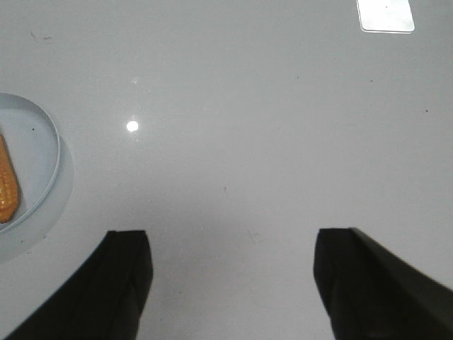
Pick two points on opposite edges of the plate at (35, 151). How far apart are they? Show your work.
Real size ≈ 14.0 cm
Edges: (30, 100), (30, 214)
Apparent size = 214 - 100 = 114 px
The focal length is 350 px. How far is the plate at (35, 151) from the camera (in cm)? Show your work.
Distance from the camera = focal length * real size / apparent size = 350 * 14.0 / 114 = 43.0 cm
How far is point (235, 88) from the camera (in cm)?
45.8
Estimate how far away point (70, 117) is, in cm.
43.5
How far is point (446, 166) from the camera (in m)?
0.418
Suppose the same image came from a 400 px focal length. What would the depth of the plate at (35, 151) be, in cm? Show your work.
Distance from the camera = focal length * real size / apparent size = 400 * 14.0 / 114 = 49.1 cm
